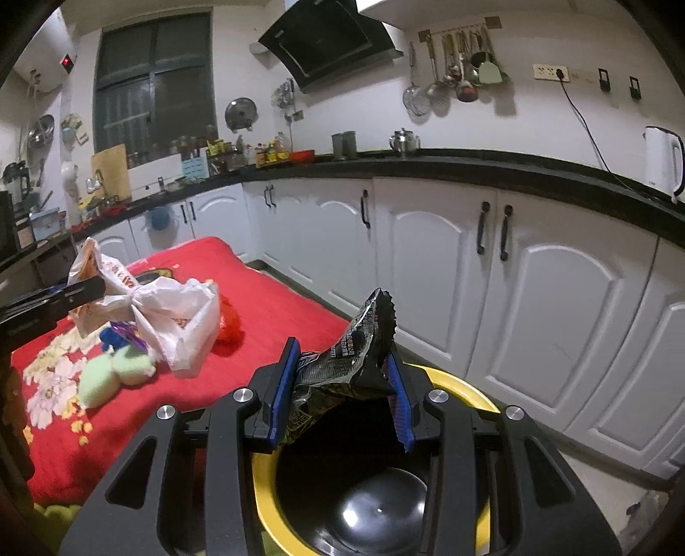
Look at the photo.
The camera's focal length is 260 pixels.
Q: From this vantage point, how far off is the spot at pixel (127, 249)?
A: 123.5 centimetres
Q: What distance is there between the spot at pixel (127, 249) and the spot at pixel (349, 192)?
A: 142.0 centimetres
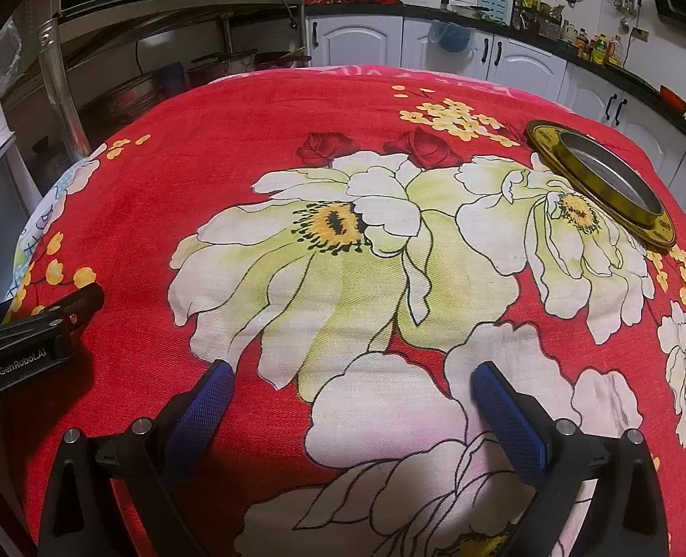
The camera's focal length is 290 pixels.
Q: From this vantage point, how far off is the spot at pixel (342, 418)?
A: 8.7 centimetres
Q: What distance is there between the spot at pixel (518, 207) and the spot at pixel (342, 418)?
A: 13.9 centimetres
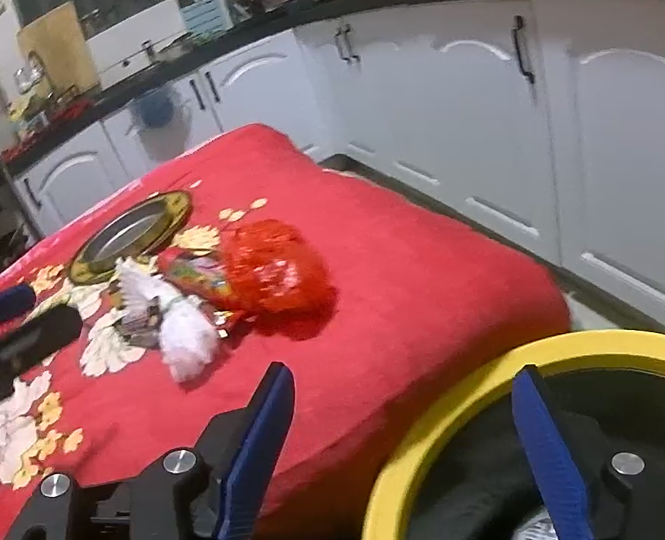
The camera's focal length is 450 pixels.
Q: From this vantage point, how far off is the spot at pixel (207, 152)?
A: 69.4 centimetres
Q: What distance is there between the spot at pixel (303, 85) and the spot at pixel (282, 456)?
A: 166.7 centimetres
